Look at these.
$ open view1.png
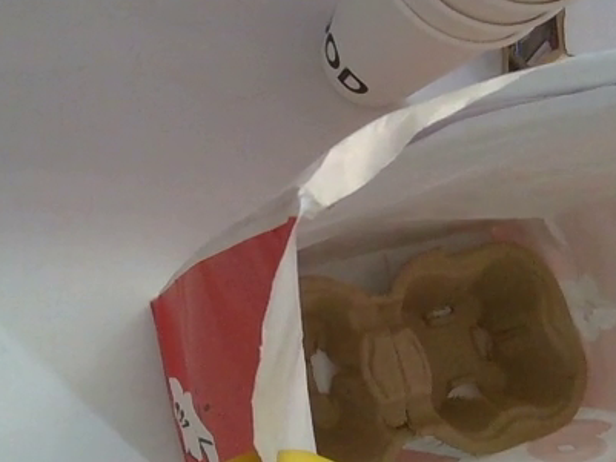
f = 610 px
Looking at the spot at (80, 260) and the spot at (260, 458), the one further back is the spot at (80, 260).
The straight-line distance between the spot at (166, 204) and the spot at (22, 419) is 130 mm.
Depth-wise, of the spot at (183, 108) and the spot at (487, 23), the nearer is the spot at (487, 23).
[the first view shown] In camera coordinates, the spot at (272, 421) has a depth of 78 mm.
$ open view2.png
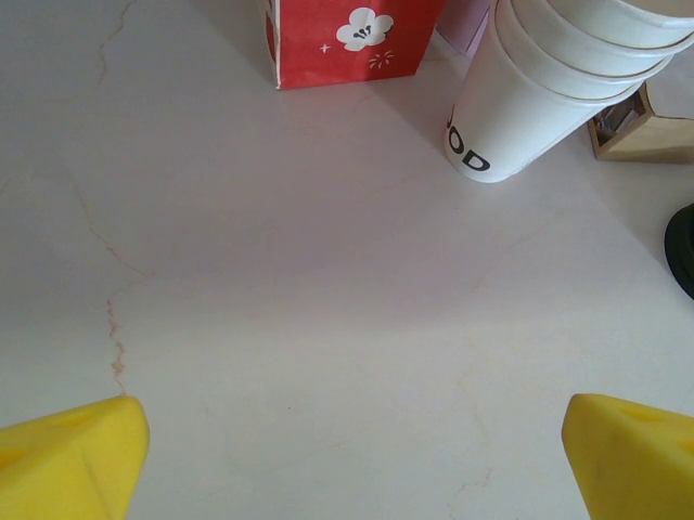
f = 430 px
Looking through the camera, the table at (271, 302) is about 265 mm away.
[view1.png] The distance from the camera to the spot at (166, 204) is 321 mm.
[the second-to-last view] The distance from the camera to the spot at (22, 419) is 282 mm.
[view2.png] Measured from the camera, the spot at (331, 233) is 284 mm away.
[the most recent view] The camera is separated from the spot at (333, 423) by 249 mm.
